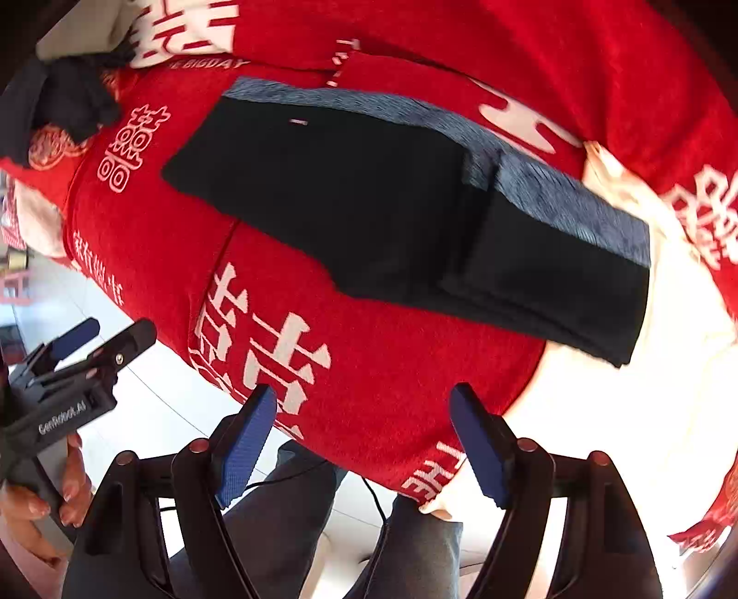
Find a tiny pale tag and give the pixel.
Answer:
(297, 122)

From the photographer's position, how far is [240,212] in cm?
27.4

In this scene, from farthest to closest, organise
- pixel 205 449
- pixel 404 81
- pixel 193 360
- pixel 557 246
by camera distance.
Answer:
1. pixel 193 360
2. pixel 404 81
3. pixel 557 246
4. pixel 205 449

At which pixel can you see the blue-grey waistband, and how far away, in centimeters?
(572, 202), 19.7 centimeters

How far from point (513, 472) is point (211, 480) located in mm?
86

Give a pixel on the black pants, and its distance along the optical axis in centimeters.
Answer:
(350, 202), 24.8 centimeters

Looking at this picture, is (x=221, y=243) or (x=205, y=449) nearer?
(x=205, y=449)

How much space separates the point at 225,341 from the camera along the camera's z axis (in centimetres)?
30.2

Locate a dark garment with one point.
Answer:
(55, 106)

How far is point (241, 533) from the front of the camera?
248 mm

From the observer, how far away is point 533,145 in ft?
0.80

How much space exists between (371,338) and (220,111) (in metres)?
0.35

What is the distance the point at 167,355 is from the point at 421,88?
3.679 feet

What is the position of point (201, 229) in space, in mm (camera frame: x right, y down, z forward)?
(-199, -102, 303)

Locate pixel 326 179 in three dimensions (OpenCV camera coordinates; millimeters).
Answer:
(-34, -127, 255)

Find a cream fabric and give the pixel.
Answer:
(613, 184)

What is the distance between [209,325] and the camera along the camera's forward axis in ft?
1.03

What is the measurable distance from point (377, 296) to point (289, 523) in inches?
12.46

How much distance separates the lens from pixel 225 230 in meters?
0.30

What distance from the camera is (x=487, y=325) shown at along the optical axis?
238 mm

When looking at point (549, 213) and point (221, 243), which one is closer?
point (549, 213)

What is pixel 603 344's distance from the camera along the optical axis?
0.20m
